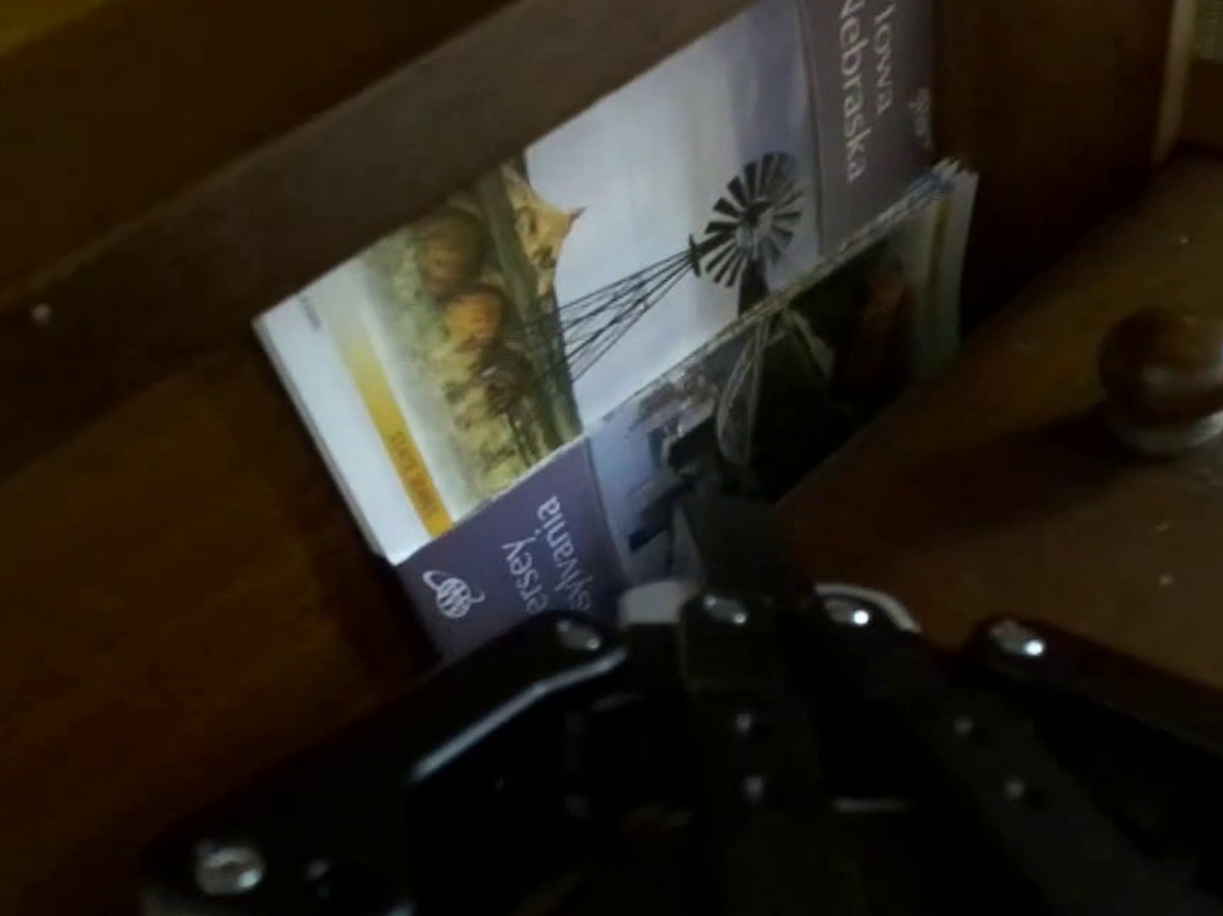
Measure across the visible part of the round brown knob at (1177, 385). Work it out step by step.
Physical size ≈ 3.0 cm
Edges: (1177, 308), (1177, 453)
Size in pixels = 453 - 308 = 145 px
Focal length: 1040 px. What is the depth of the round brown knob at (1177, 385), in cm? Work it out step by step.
Depth = focal length × physical size / size in pixels = 1040 × 3.0 / 145 = 21.5 cm
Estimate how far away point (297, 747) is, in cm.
26.3
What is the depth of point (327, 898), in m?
0.09
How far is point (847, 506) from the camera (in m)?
0.24
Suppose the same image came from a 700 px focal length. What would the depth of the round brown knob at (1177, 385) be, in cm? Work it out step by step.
Depth = focal length × physical size / size in pixels = 700 × 3.0 / 145 = 14.5 cm
